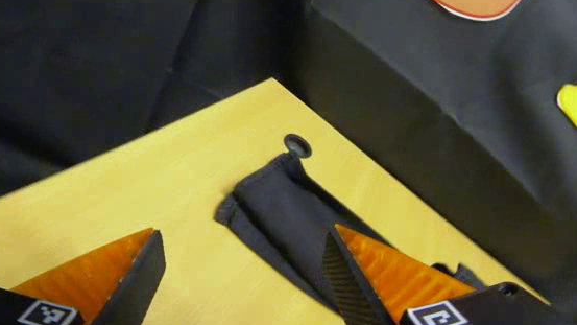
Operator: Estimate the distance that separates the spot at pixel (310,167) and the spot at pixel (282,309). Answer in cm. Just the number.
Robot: 28.4
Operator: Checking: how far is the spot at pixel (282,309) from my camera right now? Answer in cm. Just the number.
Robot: 34.7
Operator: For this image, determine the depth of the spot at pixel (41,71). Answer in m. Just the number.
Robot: 0.565
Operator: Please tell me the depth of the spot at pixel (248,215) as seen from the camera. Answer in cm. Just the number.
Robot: 40.9
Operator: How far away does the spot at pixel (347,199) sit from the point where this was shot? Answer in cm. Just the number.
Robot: 56.0
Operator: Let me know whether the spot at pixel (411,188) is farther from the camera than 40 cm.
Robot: Yes.
